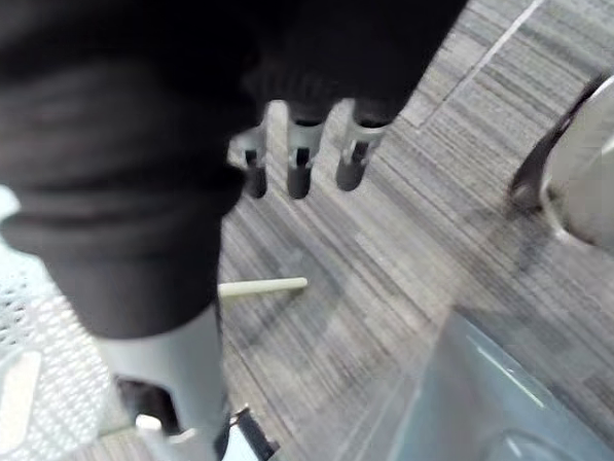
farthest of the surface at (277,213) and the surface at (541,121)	The surface at (277,213).
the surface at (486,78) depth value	50 centimetres.
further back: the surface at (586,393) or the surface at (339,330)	The surface at (339,330).
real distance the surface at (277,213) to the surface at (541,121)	49 centimetres.
